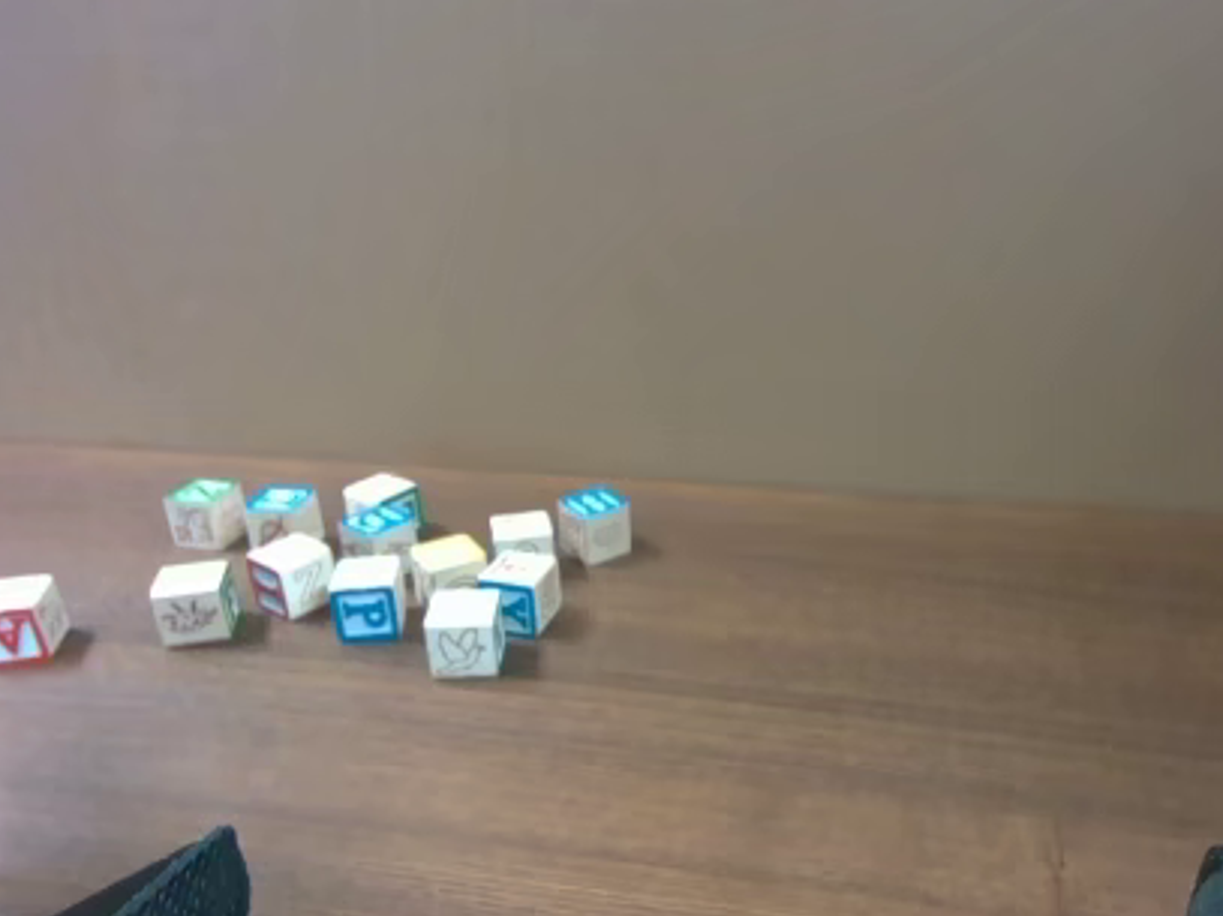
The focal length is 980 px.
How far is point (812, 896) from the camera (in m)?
0.326
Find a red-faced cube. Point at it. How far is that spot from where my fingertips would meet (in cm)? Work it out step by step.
Where the fingertips would meet: at (716, 891), depth ≈ 9.5 cm
Red-faced cube: at (16, 617), depth ≈ 43.9 cm
Forward = object depth - fingertip depth = 43.9 - 9.5 = 34.4 cm
Right of the fingertips ≈ -31.8 cm
Down from the fingertips ≈ 0.3 cm
Total distance = √(forward² + right² + down²) = √(34.4² + (-31.8)² + 0.3²) = 46.8 cm
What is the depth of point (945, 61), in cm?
50.9
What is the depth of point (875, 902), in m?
0.324
